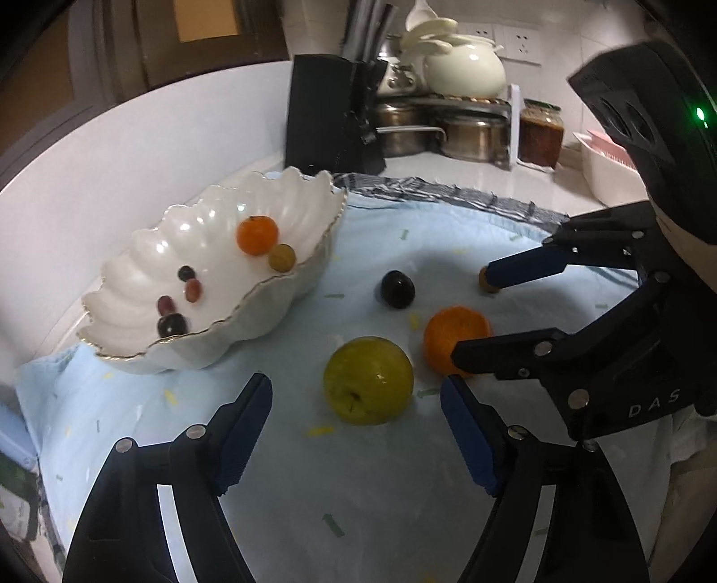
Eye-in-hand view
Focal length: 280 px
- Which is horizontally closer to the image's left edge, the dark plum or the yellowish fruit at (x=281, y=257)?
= the yellowish fruit
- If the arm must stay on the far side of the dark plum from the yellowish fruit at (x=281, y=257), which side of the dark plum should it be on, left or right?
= right
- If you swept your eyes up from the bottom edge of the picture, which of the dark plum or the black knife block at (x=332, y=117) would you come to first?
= the dark plum
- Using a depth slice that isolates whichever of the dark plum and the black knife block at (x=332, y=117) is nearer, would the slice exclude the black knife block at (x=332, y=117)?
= yes
